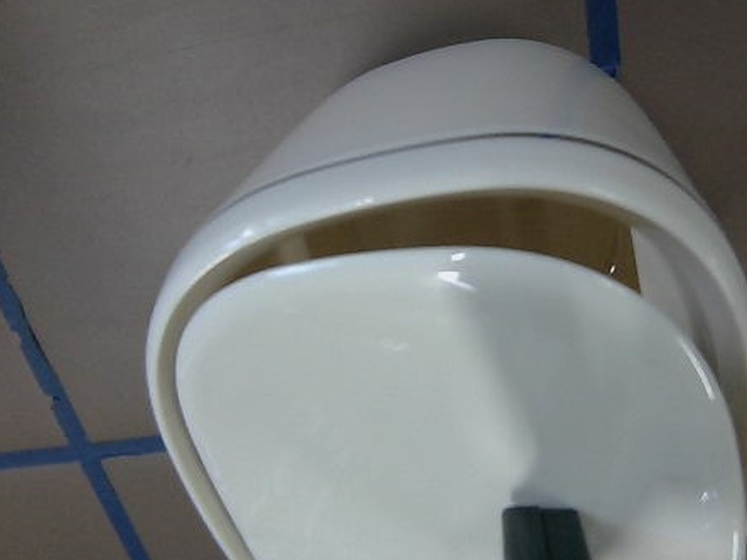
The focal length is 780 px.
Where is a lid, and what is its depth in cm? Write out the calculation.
Pixel: (375, 400)
Opposite edges: (195, 445), (734, 441)
Span in the image = √((734 − 195)² + (445 − 441)²) = 539 px
Physical span ≈ 10.9 cm
Distance from the camera = focal length × physical span ÷ span in the image = 780 × 10.9 ÷ 539 = 15.8 cm
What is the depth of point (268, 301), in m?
0.144
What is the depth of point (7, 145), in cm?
27.8
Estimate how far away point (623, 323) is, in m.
0.139
